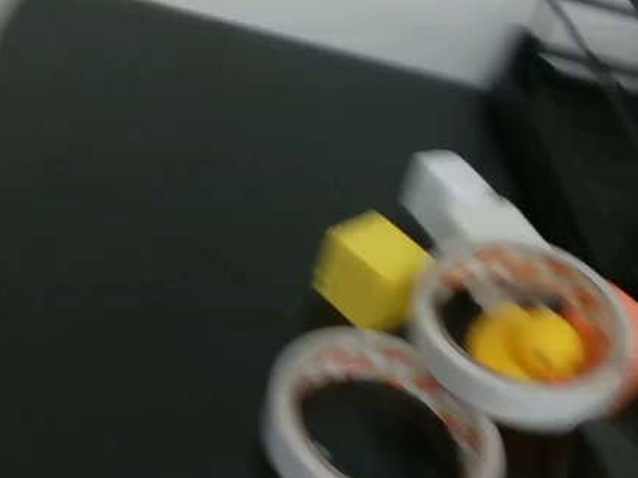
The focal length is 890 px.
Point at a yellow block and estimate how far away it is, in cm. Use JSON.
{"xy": [371, 263], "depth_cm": 40.8}
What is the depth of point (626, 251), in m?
0.478
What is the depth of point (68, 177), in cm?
46.6
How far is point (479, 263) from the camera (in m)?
0.426
